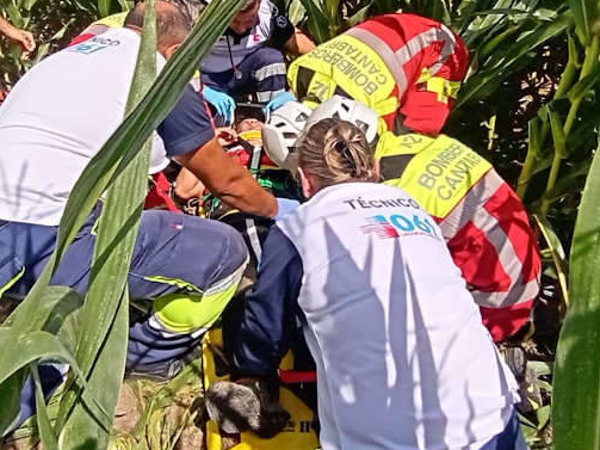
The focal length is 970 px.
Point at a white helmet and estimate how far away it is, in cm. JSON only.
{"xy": [348, 115], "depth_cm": 240.7}
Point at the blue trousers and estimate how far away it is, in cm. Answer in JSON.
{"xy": [155, 279], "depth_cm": 255.0}
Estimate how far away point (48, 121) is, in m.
2.416
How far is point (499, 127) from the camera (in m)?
2.882
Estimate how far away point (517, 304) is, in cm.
236.3
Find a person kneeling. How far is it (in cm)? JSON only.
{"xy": [51, 166], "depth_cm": 240.6}
